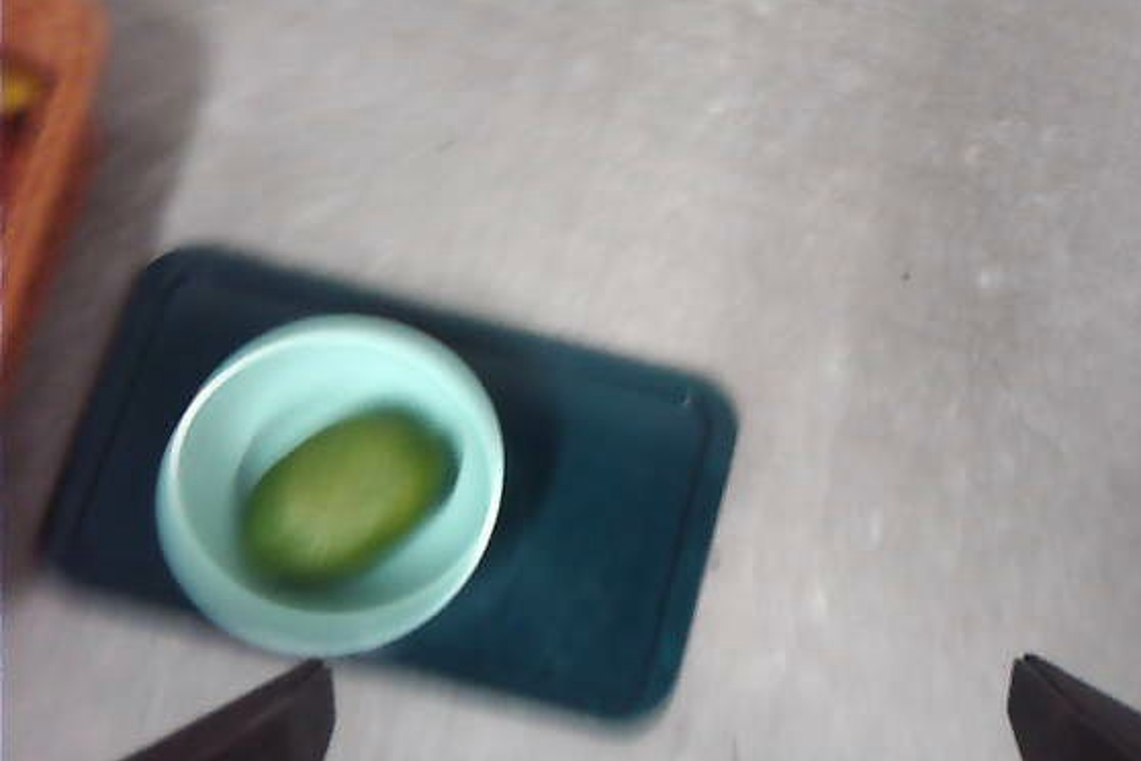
**Question:** Find the distance between the avocado at (350, 496) and the camera. [m] A rough figure will do.
**Answer:** 0.35 m.

**Question:** Give an estimate of the overall length of the avocado at (350, 496). [m] A rough figure will do.
**Answer:** 0.08 m.

**Question:** how wide would u say the avocado at (350, 496) is
[m] A rough figure will do.
**Answer:** 0.05 m.

